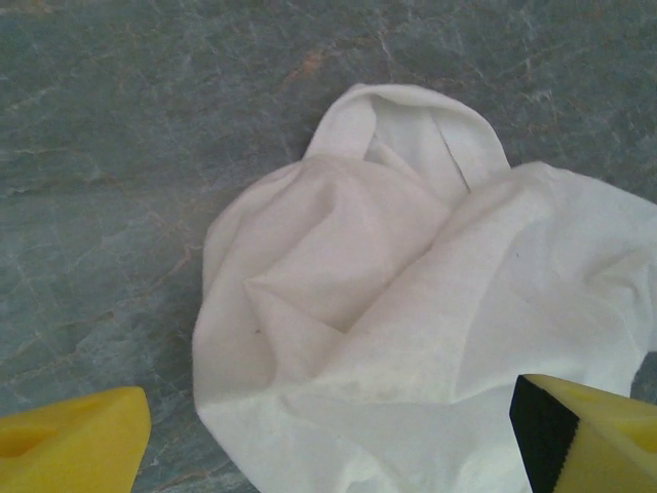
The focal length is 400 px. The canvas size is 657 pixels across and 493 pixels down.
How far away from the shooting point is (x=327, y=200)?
210 millimetres

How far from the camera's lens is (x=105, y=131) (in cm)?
23.3

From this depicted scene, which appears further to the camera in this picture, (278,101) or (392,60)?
(392,60)

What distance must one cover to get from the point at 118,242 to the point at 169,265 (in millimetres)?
31

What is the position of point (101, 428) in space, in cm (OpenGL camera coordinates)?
(-4.1, -3.3, -7.4)

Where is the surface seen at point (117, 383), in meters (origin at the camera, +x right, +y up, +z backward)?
(-0.115, -0.076, -0.223)

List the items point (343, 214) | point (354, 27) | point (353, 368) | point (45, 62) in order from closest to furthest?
point (353, 368) → point (343, 214) → point (45, 62) → point (354, 27)

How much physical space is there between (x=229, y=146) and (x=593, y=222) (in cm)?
26.8

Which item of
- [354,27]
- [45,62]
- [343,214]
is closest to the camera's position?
[343,214]

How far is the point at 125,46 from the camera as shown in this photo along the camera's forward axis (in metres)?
0.241

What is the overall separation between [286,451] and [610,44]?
0.447 meters

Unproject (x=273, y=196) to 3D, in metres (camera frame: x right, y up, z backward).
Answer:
(-0.028, 0.028, -0.224)

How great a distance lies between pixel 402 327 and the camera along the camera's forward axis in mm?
189

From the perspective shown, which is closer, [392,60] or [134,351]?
[134,351]

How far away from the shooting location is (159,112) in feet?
0.799

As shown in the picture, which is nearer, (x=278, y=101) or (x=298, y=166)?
(x=298, y=166)

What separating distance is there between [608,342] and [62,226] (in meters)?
0.331

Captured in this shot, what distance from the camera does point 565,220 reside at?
0.943 feet

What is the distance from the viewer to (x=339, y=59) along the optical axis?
285mm

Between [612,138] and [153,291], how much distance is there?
0.406 m

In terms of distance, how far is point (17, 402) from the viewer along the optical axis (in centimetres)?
20.8

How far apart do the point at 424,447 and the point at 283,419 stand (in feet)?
0.268

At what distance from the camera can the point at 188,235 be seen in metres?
0.242
